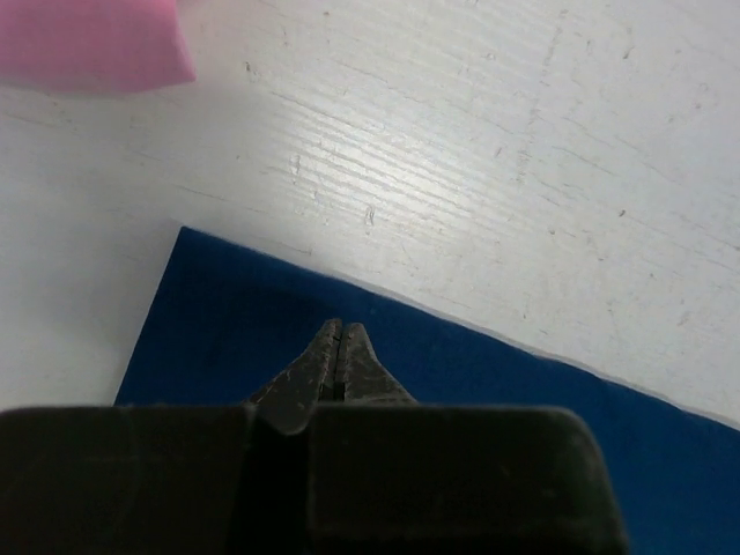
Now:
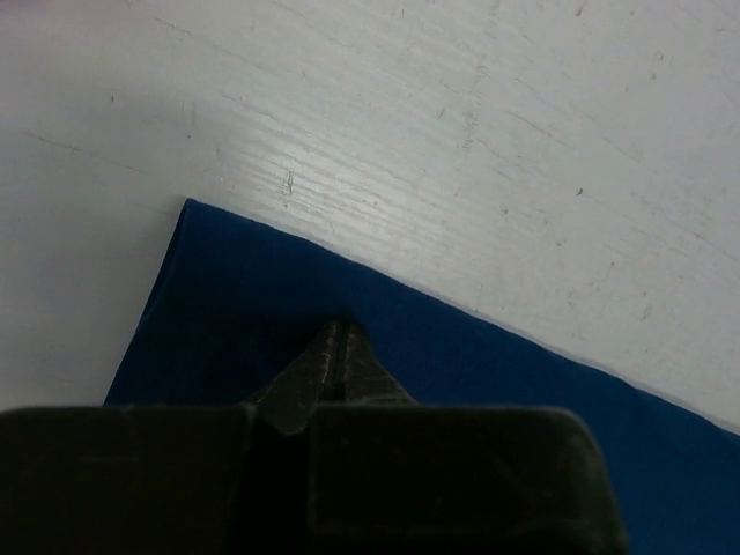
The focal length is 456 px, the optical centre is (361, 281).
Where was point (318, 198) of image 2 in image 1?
[394, 226]
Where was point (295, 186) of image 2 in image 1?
[375, 218]
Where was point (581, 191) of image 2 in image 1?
[623, 212]
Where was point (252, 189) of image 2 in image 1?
[342, 221]
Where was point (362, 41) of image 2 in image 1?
[433, 96]
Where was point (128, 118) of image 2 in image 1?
[250, 170]
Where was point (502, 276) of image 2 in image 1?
[548, 288]
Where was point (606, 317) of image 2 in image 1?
[643, 322]
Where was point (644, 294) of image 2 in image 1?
[681, 301]
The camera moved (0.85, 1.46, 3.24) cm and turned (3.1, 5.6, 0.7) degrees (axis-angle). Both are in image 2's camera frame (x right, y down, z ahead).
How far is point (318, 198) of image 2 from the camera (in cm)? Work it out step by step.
Match in image 1: (394, 226)
Lens distortion: small
Without the rotation = (394, 226) rotated by (-3.1, -5.6, -0.7) degrees = (349, 251)
Disparity in y = 251 - 198 = 53 px
Pixels from centre = 251 - 281 = -30 px
Depth = (focal length · move down - pixels from centre · move ahead) / disparity = (456 · 1.46 - (-30) · 3.24) / 53 = (665.76 - (-97.2)) / 53 = 762.96 / 53 = 14.4 cm
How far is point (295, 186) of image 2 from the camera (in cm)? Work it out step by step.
Match in image 1: (375, 218)
Lens distortion: small
Without the rotation = (375, 218) rotated by (-3.1, -5.6, -0.7) degrees = (330, 243)
Disparity in y = 243 - 186 = 57 px
Pixels from centre = 243 - 281 = -38 px
Depth = (focal length · move down - pixels from centre · move ahead) / disparity = (456 · 1.46 - (-38) · 3.24) / 57 = (665.76 - (-123.12)) / 57 = 788.88 / 57 = 13.8 cm
